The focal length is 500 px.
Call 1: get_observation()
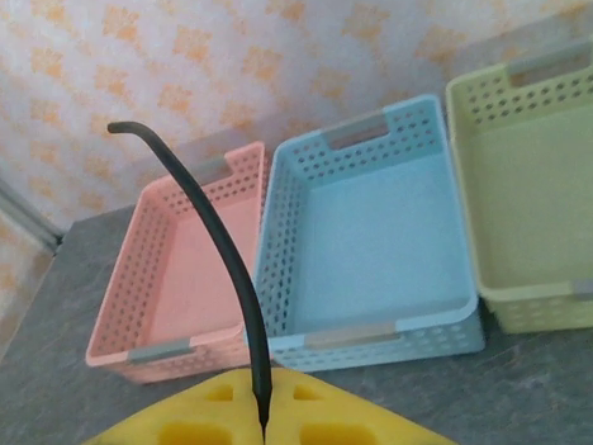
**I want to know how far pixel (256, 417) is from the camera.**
7.2 cm.

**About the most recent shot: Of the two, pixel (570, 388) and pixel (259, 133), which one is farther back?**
Pixel (259, 133).

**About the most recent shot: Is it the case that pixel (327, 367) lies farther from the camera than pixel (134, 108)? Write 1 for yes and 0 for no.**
0

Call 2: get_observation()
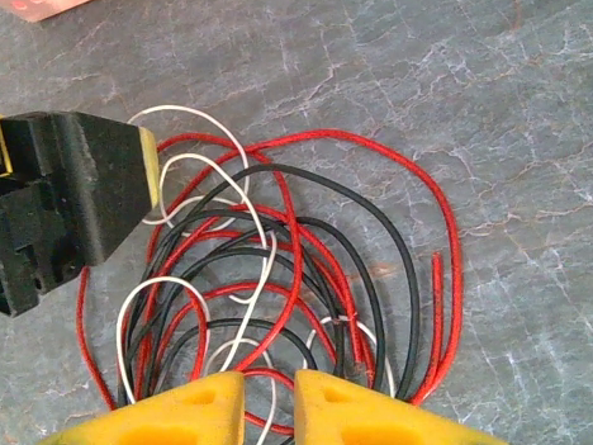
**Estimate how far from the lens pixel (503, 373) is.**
18.3 cm.

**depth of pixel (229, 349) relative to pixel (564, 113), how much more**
4.2 cm.

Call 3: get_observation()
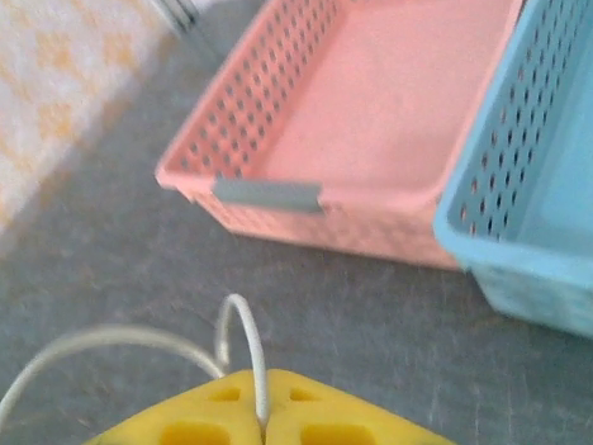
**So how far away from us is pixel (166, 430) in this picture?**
6.9 cm.

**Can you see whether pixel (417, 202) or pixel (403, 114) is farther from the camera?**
Pixel (403, 114).

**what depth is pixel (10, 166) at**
62.0 cm.

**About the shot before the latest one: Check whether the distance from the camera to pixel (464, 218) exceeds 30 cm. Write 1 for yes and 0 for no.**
0

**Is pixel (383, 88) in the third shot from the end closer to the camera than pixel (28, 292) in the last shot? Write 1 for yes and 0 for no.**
0

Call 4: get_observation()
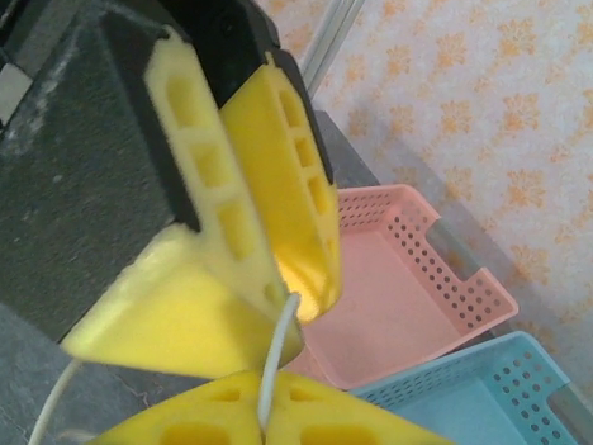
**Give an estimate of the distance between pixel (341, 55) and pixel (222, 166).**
83.9 cm.

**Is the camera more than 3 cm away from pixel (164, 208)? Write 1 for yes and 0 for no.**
1

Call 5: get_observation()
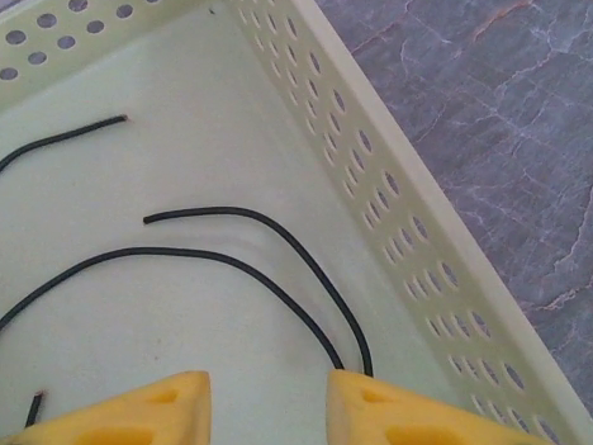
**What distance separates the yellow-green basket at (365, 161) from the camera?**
15.6 cm.

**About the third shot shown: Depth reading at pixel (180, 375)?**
34.0 cm.

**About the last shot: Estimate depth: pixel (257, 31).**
19.6 cm.

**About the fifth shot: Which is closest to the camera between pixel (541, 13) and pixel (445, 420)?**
Pixel (445, 420).

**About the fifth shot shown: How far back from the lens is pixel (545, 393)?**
12.0 cm.

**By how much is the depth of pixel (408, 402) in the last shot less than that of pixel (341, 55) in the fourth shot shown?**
79.4 cm.

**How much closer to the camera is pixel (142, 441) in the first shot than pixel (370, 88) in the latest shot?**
7.0 cm.

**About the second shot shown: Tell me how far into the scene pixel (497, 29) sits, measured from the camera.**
20.3 cm.

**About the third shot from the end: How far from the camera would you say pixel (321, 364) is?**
29.6 cm.

